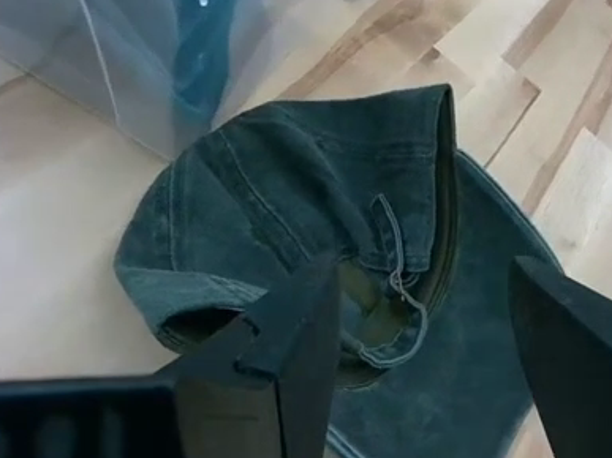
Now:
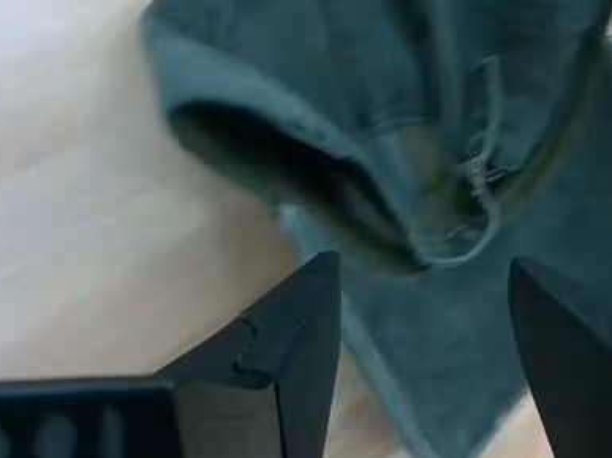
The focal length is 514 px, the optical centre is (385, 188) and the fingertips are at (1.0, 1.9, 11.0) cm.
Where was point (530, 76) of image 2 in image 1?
[412, 197]
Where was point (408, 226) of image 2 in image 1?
[359, 343]
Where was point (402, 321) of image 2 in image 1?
[375, 420]
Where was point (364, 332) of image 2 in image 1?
[343, 438]
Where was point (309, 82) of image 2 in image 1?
[249, 263]
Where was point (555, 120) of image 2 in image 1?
[441, 223]
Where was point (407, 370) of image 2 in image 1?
out of view
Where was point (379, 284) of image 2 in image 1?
[348, 396]
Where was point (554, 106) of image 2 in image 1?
[436, 214]
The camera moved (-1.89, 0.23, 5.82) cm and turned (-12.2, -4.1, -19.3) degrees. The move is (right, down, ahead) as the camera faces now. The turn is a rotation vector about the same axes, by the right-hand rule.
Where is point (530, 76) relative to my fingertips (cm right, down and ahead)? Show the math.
Same point in image 1: (412, 197)
Lens distortion: small
With the camera's turn undone = (412, 197) rotated by (12.2, 4.1, 19.3) degrees = (463, 103)
Disparity in x = 463 - 530 = -67 px
Pixels from centre = 463 - 385 = 78 px
Depth = (focal length * move right - pixels from centre * move ahead) / disparity = (514 * (-1.89) - 78 * 5.82) / (-67) = (-971.46 - 453.96) / (-67) = -1425.42 / (-67) = 21.3 cm
Right of the camera = (x - centre x) * depth / focal length = (530 - 385) * 21.3 / 514 = 6.0 cm
Down from the camera = (y - centre y) * depth / focal length = (76 - 188) * 21.3 / 514 = -4.6 cm
From the fingertips = (right, down, depth) - fingertips = (6.0, -4.6, 21.3) - (1.0, 1.9, 11.0) = (5.0, -6.5, 10.3) cm
Between the fingers? no
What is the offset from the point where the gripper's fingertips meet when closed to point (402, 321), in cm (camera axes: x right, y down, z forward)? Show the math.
Same point in image 1: (375, 420)
Lens distortion: small
With the camera's turn undone = (375, 420) rotated by (12.2, 4.1, 19.3) degrees = (357, 290)
Disparity in x = 357 - 402 = -45 px
Pixels from centre = 357 - 385 = -28 px
Depth = (focal length * move right - pixels from centre * move ahead) / disparity = (514 * (-1.89) - (-28) * 5.82) / (-45) = (-971.46 - (-162.96)) / (-45) = -808.5 / (-45) = 18.0 cm
Right of the camera = (x - centre x) * depth / focal length = (402 - 385) * 18.0 / 514 = 0.6 cm
Down from the camera = (y - centre y) * depth / focal length = (321 - 188) * 18.0 / 514 = 4.7 cm
From the fingertips = (right, down, depth) - fingertips = (0.6, 4.7, 18.0) - (1.0, 1.9, 11.0) = (-0.4, 2.8, 7.0) cm
Between the fingers? no
